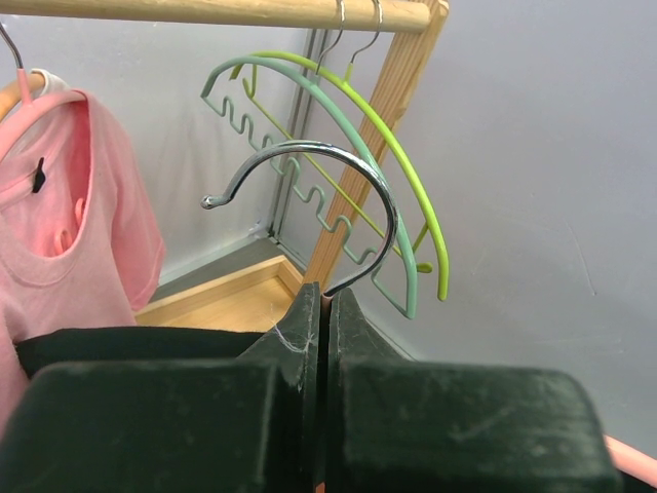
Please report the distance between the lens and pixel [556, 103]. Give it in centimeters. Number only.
52.3
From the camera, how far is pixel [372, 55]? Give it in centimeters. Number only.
66.9
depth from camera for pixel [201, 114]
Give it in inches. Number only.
25.0
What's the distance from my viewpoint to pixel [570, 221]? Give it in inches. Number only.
22.4
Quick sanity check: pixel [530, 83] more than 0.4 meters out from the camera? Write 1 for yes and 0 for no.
1
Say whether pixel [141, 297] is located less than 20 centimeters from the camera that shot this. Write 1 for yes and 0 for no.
0
